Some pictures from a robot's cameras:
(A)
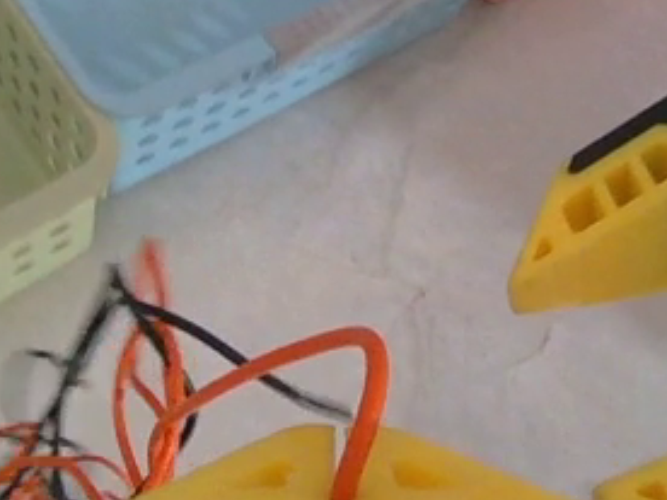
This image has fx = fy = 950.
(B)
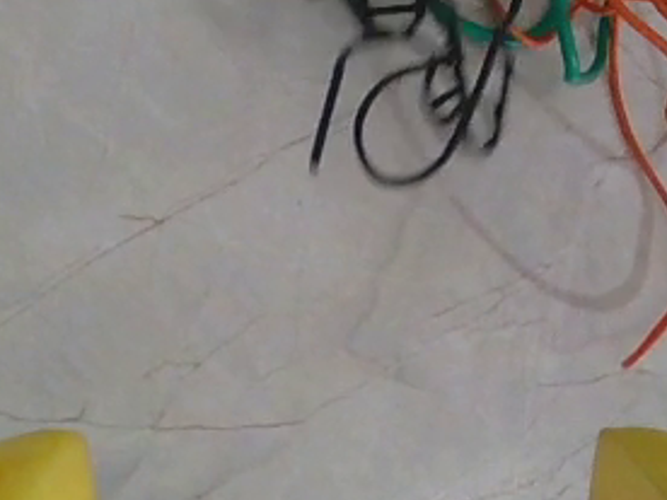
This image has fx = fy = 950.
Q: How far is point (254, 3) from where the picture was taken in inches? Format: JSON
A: {"value_in": 7.5}
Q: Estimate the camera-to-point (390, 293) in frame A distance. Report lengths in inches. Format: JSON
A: {"value_in": 15.3}
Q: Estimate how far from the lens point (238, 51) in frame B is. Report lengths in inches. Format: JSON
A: {"value_in": 7.5}
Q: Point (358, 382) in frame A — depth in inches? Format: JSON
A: {"value_in": 14.6}
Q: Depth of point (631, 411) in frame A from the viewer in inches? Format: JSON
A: {"value_in": 15.3}
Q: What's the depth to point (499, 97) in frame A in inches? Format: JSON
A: {"value_in": 17.2}
